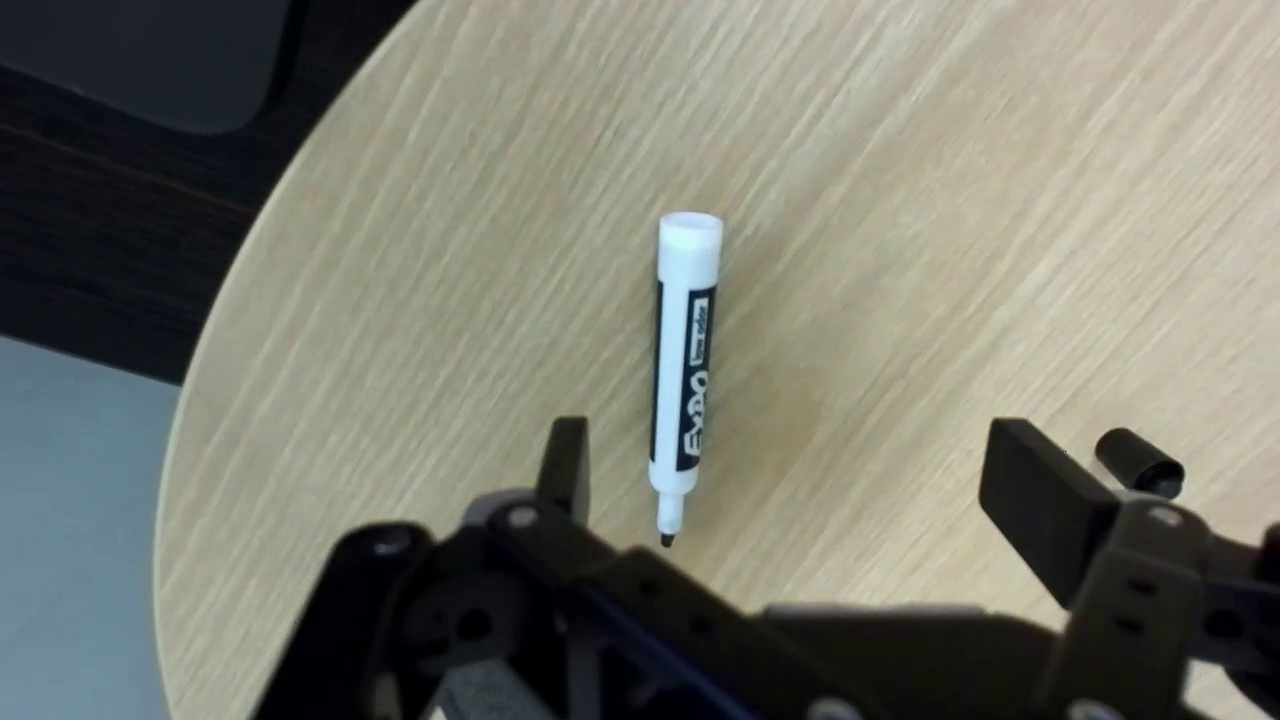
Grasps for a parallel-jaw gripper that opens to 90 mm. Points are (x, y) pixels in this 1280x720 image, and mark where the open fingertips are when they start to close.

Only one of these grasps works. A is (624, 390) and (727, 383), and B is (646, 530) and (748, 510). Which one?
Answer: A

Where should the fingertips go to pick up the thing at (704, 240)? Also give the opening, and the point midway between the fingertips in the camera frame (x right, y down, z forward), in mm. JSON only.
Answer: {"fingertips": [[617, 390], [734, 391]], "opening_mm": 39, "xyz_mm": [10, 9, 239]}

